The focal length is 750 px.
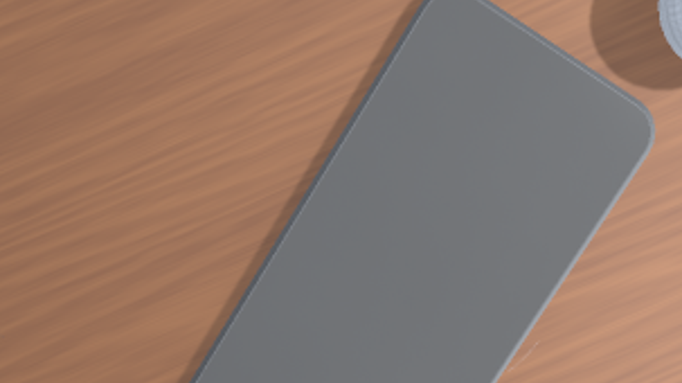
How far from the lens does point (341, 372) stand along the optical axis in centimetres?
21.2

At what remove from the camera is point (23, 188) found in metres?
0.22

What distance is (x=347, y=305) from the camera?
210mm

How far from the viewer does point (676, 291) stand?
0.21m

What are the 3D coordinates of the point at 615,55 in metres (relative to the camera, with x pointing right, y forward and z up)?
(0.078, 0.205, 0.038)

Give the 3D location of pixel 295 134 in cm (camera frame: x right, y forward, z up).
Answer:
(-1.2, 21.2, 1.6)

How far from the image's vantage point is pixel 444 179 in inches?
8.02

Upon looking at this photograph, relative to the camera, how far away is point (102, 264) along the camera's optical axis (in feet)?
0.72

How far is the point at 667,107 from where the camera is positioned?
0.677ft

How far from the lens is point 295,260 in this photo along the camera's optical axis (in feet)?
0.69

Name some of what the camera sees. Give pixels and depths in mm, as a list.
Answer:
- phone [410, 271]: 208 mm
